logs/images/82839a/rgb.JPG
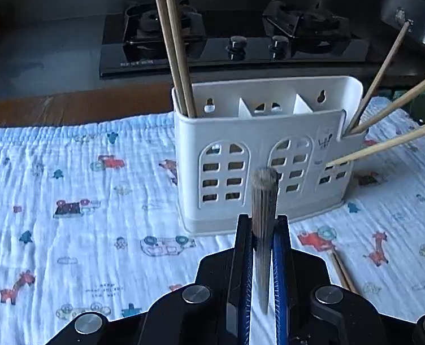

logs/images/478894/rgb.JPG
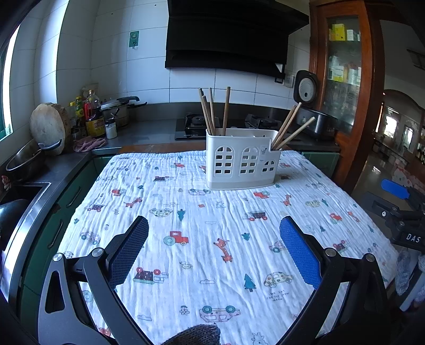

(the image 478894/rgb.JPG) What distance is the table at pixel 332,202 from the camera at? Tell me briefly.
It's roughly 0.376 metres from the lens.
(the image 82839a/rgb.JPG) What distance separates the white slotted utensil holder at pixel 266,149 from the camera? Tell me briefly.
The white slotted utensil holder at pixel 266,149 sits about 0.299 metres away.
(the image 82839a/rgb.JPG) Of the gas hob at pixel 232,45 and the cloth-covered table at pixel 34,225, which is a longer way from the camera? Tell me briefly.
Farther: the gas hob
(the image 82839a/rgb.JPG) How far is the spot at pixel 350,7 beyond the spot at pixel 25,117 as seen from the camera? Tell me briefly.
My estimate is 0.629 metres.
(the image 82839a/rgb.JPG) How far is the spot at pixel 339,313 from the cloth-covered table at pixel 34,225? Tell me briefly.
0.366 metres or so.
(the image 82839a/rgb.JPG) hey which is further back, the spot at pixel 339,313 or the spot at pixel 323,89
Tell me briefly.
Probably the spot at pixel 323,89.
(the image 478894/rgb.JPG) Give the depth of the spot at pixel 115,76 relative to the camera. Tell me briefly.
Somewhere near 0.893 metres.
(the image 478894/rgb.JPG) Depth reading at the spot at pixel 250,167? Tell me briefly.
Its depth is about 0.396 metres.
